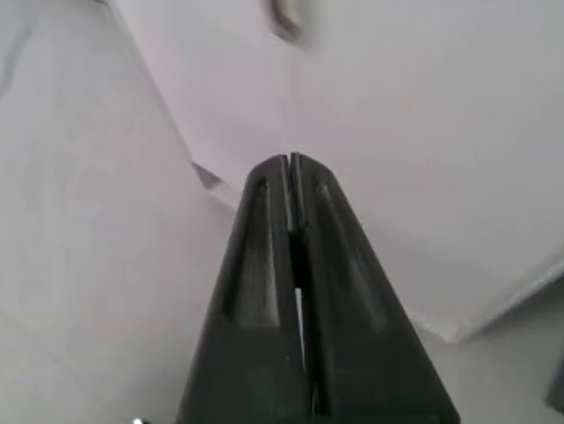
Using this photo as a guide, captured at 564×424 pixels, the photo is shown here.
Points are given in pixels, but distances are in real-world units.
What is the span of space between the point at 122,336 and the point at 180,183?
352mm

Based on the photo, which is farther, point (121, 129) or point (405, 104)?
point (121, 129)

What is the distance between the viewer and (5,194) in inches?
46.68

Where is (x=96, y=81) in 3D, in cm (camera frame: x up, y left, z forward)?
(33.5, 47.6, 125.1)

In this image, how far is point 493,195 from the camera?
42.0 centimetres

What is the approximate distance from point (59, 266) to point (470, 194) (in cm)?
94.0

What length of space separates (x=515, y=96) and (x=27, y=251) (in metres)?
1.100

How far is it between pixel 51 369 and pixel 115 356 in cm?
14.3

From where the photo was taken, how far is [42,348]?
3.410 feet

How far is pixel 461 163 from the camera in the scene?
0.401 m

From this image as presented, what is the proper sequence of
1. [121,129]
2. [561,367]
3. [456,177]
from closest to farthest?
[456,177] → [561,367] → [121,129]

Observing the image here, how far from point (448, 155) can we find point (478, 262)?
0.192 meters

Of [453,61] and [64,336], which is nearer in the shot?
[453,61]

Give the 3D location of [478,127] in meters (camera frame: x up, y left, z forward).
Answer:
(0.058, -0.134, 0.352)

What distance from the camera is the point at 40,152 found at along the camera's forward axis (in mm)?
1209

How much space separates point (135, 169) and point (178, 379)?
0.486m

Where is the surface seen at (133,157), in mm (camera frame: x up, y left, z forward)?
(131, 353, 1169)

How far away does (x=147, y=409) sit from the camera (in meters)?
0.964

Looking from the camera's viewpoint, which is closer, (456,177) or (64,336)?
(456,177)

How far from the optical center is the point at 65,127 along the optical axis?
1.221 metres

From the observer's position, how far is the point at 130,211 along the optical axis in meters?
1.125

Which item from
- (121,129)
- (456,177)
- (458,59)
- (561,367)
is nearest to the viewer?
(458,59)

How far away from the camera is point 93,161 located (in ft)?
3.872
